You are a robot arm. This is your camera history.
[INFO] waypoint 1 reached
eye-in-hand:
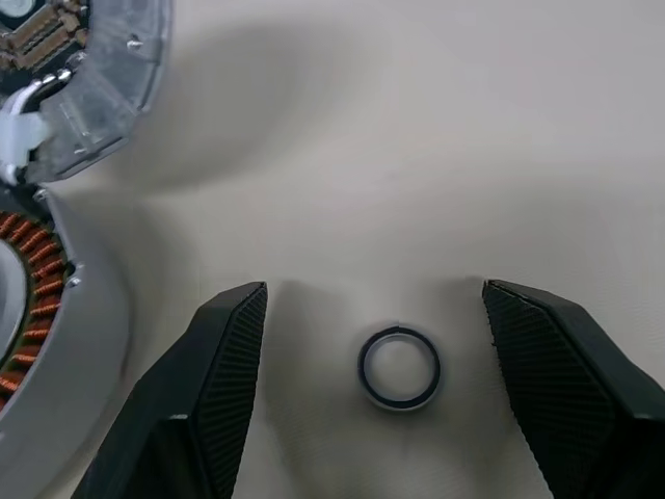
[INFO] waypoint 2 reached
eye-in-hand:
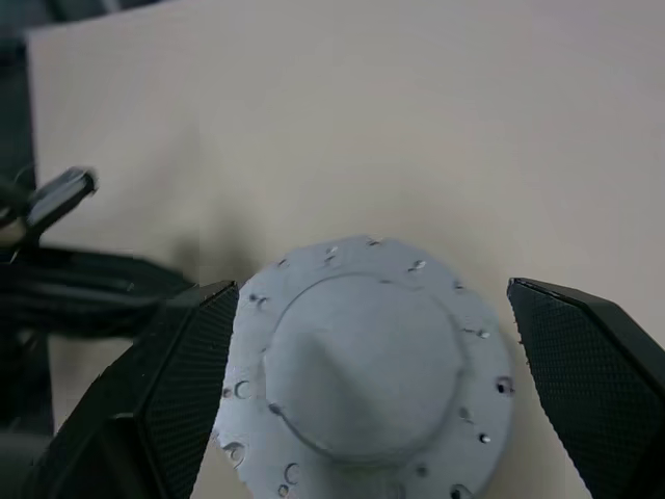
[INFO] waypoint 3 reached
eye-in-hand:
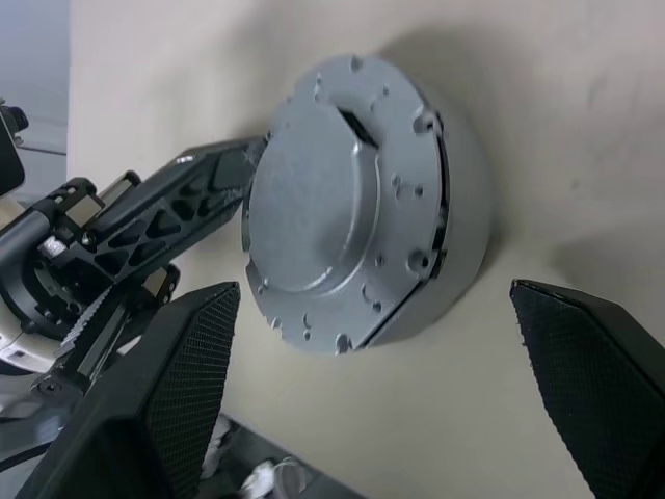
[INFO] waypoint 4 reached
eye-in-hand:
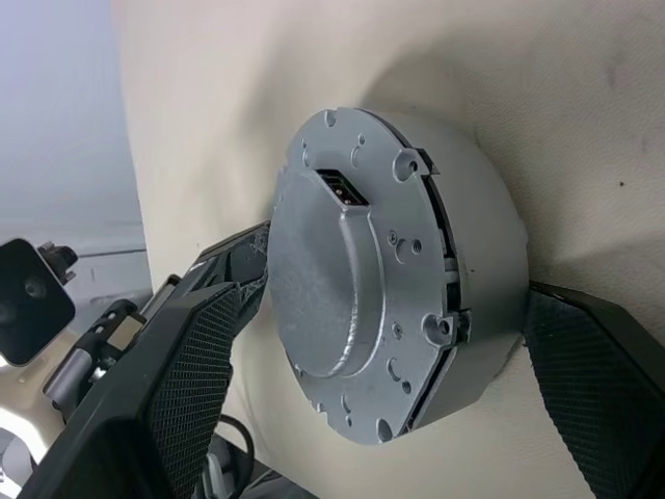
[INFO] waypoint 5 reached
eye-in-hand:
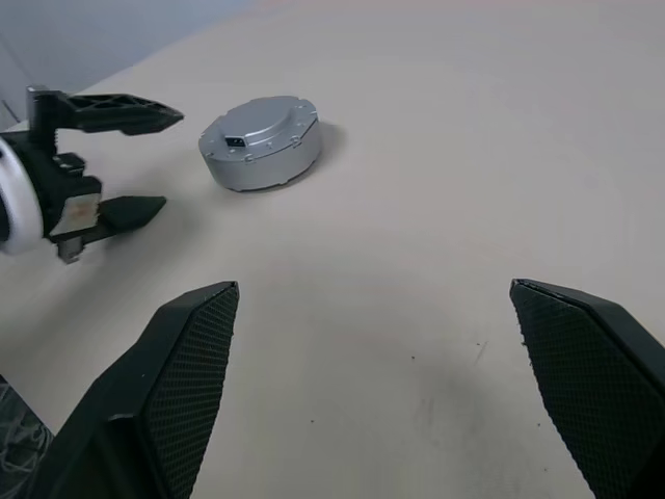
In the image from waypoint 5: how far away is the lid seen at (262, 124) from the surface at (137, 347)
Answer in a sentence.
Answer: I'd say 0.247 m.
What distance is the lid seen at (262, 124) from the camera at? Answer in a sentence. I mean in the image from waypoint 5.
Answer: I'd estimate 0.289 m.
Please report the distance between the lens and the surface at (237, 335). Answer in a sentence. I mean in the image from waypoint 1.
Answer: I'd estimate 0.075 m.
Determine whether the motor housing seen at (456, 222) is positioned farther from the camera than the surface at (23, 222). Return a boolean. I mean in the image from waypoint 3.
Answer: False
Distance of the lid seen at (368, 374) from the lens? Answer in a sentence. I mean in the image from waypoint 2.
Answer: I'd say 0.113 m.
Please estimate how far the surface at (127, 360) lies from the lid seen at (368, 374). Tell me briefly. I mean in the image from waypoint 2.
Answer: Best guess: 0.067 m.
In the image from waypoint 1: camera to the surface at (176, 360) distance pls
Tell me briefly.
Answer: Roughly 0.065 m from the viewpoint.
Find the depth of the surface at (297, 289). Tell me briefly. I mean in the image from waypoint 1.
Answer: Roughly 0.114 m.
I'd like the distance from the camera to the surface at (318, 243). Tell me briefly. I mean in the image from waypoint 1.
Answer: 0.121 m.
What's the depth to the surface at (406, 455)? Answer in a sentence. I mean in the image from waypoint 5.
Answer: The depth is 0.151 m.
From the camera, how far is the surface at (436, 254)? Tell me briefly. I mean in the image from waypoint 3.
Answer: Approximately 0.101 m.
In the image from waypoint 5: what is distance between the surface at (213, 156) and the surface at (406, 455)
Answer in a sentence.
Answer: It comes to 0.229 m.
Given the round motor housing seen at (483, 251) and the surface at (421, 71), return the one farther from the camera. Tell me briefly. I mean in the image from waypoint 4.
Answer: Looks like the surface at (421, 71).
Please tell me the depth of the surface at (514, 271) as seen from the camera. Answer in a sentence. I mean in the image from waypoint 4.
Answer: It's roughly 0.090 m from the lens.
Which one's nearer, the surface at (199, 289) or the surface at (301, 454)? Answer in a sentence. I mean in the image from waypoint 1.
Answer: It's the surface at (301, 454).
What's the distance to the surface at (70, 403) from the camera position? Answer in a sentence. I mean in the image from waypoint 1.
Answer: I'd estimate 0.091 m.
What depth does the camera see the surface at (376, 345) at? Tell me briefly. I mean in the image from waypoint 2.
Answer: About 0.117 m from the camera.
